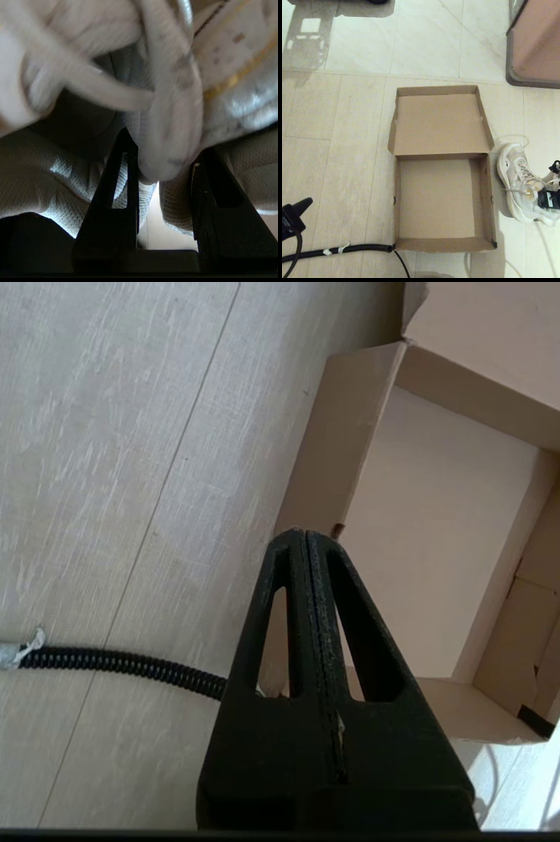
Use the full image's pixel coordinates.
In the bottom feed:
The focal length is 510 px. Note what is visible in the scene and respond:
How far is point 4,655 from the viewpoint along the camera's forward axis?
0.423 metres

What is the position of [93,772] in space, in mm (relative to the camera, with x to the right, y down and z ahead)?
(-189, 214, 502)

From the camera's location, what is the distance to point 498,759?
0.716 m

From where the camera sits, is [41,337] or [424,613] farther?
[424,613]

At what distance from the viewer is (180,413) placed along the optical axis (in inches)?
17.51

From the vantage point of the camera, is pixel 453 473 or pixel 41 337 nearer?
pixel 41 337

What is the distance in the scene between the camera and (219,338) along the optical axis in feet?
1.444

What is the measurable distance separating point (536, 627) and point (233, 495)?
373 mm

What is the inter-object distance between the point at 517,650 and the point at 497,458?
221 mm

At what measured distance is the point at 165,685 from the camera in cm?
50.6

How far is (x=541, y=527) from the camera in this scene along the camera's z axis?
600 mm

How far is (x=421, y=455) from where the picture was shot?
52.6cm

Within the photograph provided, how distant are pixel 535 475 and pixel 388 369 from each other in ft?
1.009

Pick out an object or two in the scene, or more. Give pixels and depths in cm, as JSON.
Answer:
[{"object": "box", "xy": [431, 530], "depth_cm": 55.8}]

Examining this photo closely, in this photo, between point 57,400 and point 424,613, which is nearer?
point 57,400

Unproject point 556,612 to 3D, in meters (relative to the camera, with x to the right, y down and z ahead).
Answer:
(0.302, 0.056, 0.562)

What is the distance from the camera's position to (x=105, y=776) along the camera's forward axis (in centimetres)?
50.8

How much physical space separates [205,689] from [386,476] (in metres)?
0.276
